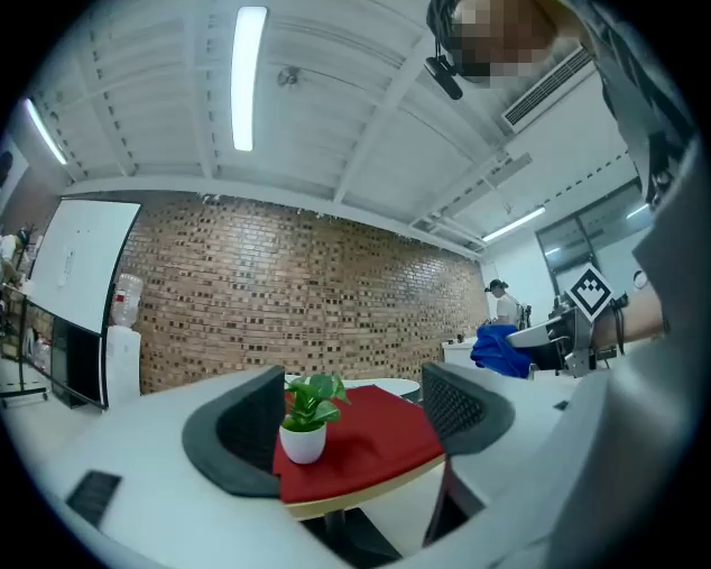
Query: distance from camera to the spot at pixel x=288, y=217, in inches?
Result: 82.2 in
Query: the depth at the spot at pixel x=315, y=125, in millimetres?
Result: 1498 mm
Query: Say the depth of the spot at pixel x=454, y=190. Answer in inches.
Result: 85.8 in
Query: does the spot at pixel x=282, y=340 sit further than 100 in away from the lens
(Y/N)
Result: N
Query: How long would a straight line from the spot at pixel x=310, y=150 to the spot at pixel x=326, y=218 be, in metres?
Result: 0.948 m
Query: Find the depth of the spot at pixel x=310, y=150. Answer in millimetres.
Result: 1826 mm
